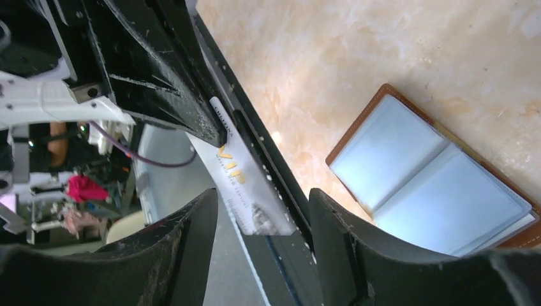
(1) If I'm looking through this camera, how far away is the point at column 34, row 55?
Solution: 0.223 meters.
(2) So how far away from us is the point at column 46, row 290 in this picture?
Solution: 0.038 meters.
(3) Quick sanity check: the point at column 224, row 59 more than 0.2 meters out from the camera?
Solution: Yes.
